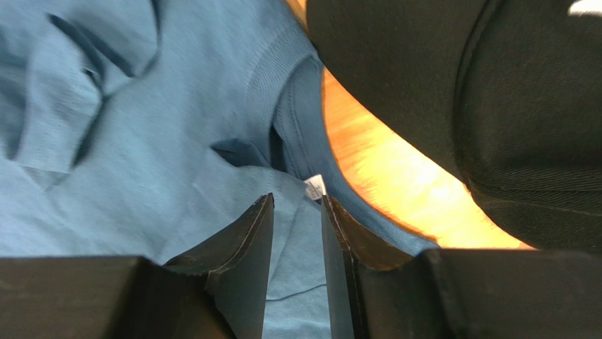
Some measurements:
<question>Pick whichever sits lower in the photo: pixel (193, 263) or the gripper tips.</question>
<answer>In the photo, pixel (193, 263) appears lower than the gripper tips.</answer>
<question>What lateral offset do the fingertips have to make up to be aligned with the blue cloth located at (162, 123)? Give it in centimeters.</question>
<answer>Around 9.0 centimeters left.</answer>
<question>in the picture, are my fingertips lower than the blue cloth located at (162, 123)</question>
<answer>Yes.</answer>
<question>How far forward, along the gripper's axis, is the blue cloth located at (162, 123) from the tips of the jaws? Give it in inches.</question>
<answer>It's 2.8 inches.</answer>
